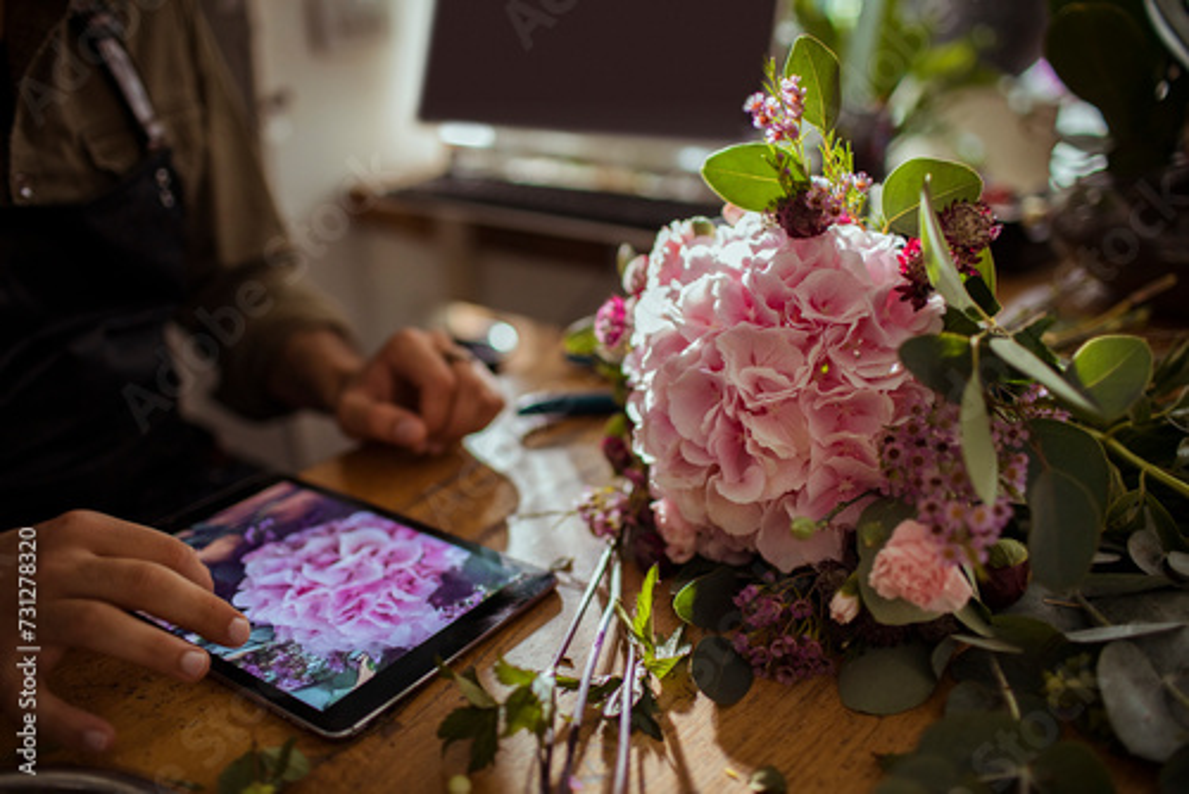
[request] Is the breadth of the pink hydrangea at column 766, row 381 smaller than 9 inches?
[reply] Yes.
